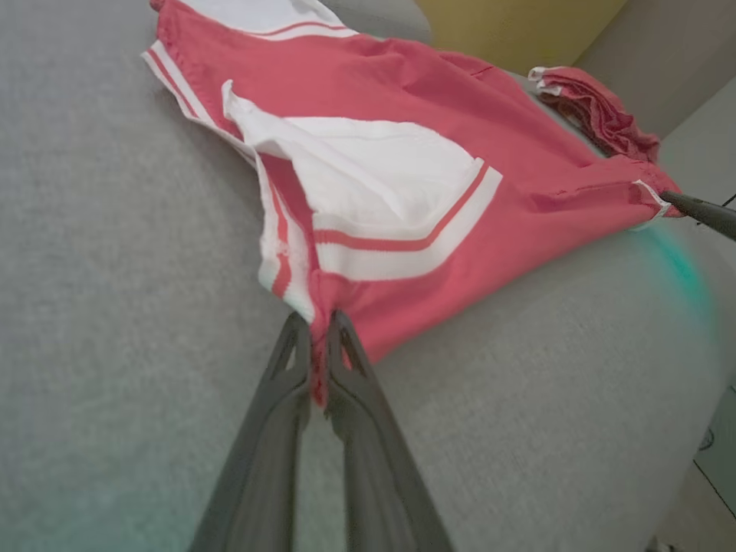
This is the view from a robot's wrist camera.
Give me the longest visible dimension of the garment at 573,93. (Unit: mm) ~185mm
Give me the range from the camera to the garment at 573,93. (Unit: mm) ~422mm
